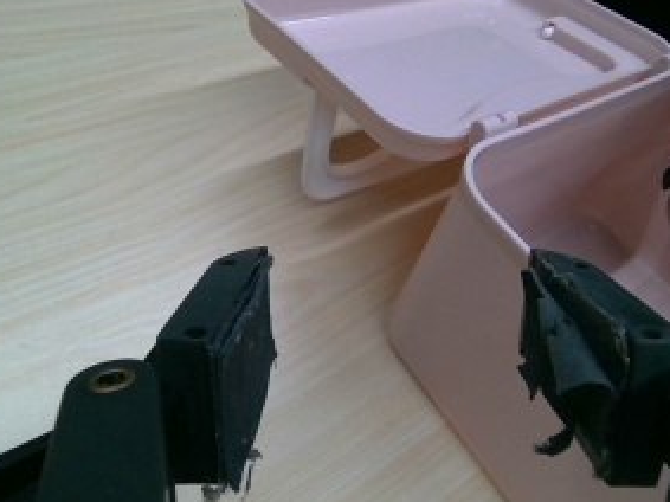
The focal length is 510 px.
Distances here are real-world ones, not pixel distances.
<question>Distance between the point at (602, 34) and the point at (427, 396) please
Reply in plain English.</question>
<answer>roughly 256 millimetres</answer>
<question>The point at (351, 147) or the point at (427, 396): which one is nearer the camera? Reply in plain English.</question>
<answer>the point at (427, 396)</answer>
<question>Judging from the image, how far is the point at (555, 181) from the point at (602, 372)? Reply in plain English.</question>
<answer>I'd say 238 millimetres.</answer>
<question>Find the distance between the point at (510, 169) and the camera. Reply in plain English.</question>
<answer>I'd estimate 231 millimetres.</answer>
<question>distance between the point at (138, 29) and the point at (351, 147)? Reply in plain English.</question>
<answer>My estimate is 190 millimetres.</answer>
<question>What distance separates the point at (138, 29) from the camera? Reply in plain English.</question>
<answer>Looks like 398 millimetres.</answer>
